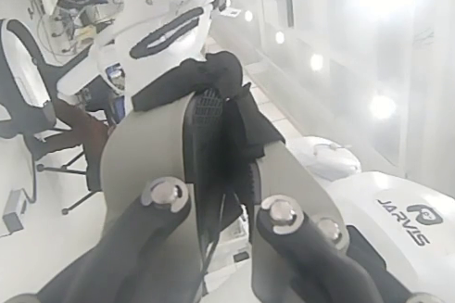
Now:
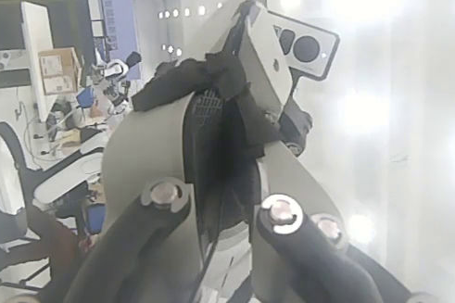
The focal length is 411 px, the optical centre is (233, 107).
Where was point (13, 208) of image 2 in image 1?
[39, 101]
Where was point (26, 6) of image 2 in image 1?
out of view
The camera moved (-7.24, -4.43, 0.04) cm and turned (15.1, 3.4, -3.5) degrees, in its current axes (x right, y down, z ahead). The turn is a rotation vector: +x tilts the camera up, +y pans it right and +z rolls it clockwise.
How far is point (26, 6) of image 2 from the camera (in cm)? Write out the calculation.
Same point in image 1: out of view, so can't triangulate
Depth by eye ≈ 211.3 cm
